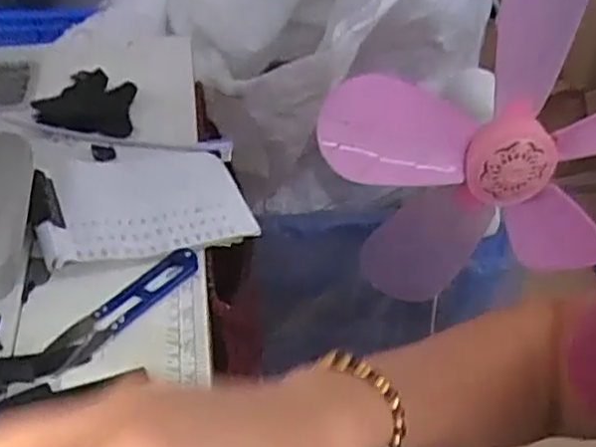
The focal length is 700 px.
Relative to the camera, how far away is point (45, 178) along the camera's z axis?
504 millimetres

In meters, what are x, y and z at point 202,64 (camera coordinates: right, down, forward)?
(-0.105, -0.173, 0.788)

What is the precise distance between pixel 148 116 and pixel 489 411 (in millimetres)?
392

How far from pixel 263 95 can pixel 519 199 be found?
231 millimetres

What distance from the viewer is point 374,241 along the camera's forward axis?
0.594 meters

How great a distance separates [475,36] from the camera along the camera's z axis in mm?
725

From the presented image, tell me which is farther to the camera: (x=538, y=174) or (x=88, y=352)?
(x=538, y=174)

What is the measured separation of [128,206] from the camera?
49.5cm

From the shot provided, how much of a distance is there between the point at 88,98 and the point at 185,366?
300 millimetres

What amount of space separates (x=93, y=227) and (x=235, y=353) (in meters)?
0.141

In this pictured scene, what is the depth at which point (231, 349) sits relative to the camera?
521mm

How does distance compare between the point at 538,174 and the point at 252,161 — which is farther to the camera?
the point at 252,161

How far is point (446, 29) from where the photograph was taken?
0.673 metres

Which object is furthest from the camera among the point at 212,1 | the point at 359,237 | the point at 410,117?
the point at 212,1

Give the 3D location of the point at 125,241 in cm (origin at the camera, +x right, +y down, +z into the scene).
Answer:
(-11.7, 1.3, 47.6)

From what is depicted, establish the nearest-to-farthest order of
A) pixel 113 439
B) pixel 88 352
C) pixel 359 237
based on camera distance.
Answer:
pixel 113 439 → pixel 88 352 → pixel 359 237

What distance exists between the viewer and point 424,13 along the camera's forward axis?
62.3 cm

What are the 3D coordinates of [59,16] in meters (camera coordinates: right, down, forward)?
(-0.471, -0.405, 1.427)

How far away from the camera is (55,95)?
0.625 metres

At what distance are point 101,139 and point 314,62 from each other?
0.182m

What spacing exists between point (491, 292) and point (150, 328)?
1.736 feet

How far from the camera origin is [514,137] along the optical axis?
0.520m

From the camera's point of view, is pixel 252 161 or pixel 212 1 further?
pixel 212 1
